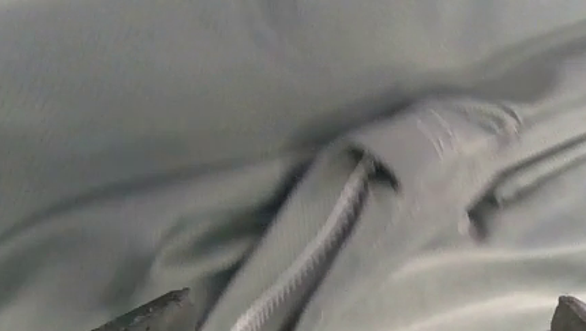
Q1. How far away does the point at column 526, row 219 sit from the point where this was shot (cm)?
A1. roughly 22.1 centimeters

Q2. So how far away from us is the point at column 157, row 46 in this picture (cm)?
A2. roughly 15.0 centimeters

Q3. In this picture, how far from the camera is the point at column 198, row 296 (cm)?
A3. roughly 19.7 centimeters

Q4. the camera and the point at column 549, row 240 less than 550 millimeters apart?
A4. yes

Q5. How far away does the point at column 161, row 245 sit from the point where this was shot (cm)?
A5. roughly 18.2 centimeters

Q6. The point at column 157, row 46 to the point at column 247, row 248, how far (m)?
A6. roughly 0.072 meters

